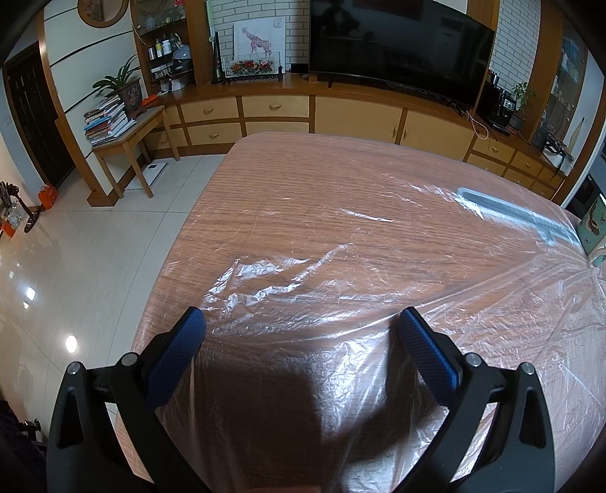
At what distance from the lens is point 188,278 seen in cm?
13.0

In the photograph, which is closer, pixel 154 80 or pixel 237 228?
pixel 237 228

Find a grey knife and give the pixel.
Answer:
(519,212)

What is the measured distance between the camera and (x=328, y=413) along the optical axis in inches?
3.51

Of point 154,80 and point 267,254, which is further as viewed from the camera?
point 154,80

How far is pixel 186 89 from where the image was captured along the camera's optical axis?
136.4cm

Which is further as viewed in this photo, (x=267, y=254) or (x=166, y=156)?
(x=166, y=156)

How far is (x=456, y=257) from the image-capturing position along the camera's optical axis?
137mm

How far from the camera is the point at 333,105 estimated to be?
4.044ft

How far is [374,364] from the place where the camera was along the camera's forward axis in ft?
0.336

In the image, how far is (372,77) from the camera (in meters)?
1.176

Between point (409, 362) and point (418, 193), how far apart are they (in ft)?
0.439

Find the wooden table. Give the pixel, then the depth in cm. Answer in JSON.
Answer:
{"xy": [303, 182], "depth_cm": 17.7}

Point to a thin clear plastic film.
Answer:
(341, 303)

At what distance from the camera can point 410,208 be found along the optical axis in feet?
0.532

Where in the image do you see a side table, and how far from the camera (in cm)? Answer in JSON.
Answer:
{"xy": [129, 137], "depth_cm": 98.7}

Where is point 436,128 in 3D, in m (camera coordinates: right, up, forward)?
(0.908, 0.807, 1.212)

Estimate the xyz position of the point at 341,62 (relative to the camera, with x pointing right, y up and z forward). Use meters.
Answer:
(0.259, 1.185, 1.120)

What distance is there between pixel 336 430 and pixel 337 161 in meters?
0.196

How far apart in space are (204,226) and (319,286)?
89 mm

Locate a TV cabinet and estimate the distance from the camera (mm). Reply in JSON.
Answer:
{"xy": [341, 110], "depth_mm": 1253}

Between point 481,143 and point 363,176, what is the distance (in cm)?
177.2
